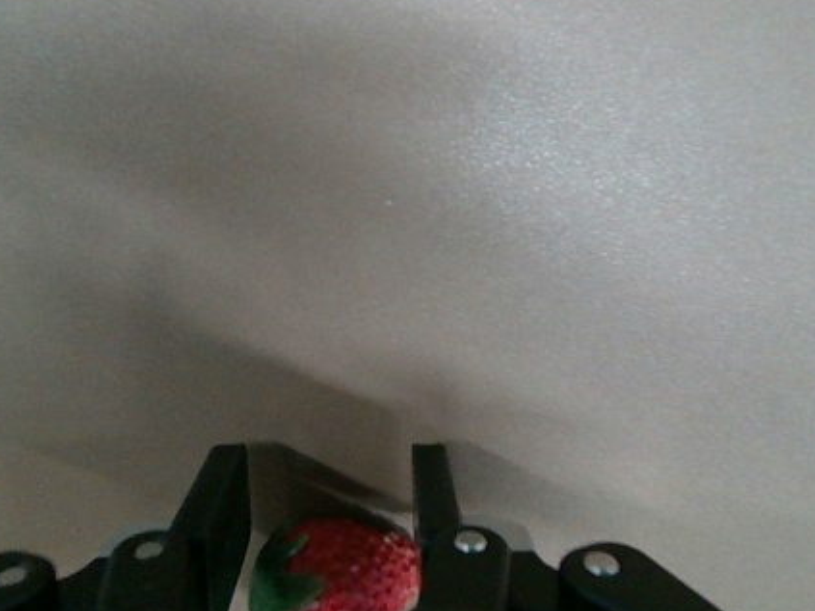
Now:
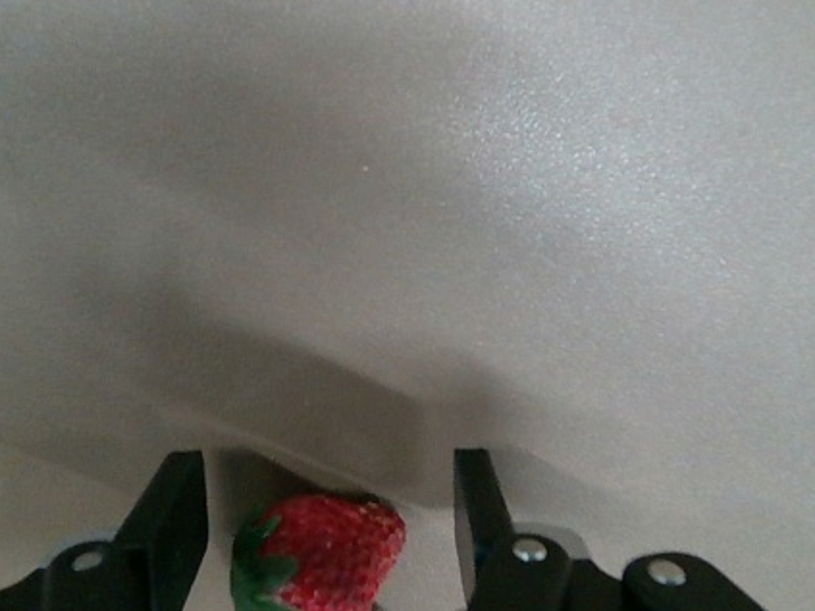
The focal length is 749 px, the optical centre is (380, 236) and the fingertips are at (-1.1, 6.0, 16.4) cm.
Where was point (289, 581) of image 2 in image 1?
[314, 600]
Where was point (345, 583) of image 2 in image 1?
[367, 609]
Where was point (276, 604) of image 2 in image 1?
out of view
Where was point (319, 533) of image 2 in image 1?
[345, 556]
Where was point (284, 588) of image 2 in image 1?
[308, 607]
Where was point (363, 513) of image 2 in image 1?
[387, 542]
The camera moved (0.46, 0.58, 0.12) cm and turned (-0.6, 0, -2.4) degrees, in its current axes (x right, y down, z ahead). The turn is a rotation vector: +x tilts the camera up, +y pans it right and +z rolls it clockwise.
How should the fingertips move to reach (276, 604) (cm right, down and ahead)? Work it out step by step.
Same point in image 1: out of view, so can't triangulate
Estimated depth ~ 14.9 cm
Right of the camera = (x - centre x) * depth / focal length = (276 - 380) * 14.9 / 749 = -2.1 cm
Down from the camera = (y - centre y) * depth / focal length = (604 - 236) * 14.9 / 749 = 7.3 cm
Offset = (right, down, depth) - fingertips = (-2.1, 7.3, 14.9) - (-1.1, 6.0, 16.4) = (-1.0, 1.3, -1.5) cm
Is that point where the fingertips would close? maybe
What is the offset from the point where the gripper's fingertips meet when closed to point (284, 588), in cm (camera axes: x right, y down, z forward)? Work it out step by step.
Same point in image 1: (308, 607)
Lens distortion: small
Without the rotation = (308, 607) rotated by (0.6, 0, 2.4) degrees = (293, 594)
Disparity in x = 293 - 284 = 9 px, too small to triangulate
Estimated depth ~ 14.9 cm
Right of the camera = (x - centre x) * depth / focal length = (284 - 380) * 14.9 / 749 = -1.9 cm
Down from the camera = (y - centre y) * depth / focal length = (588 - 236) * 14.9 / 749 = 7.0 cm
Offset = (right, down, depth) - fingertips = (-1.9, 7.0, 14.9) - (-1.1, 6.0, 16.4) = (-0.8, 1.0, -1.5) cm
Is that point where the fingertips would close? yes
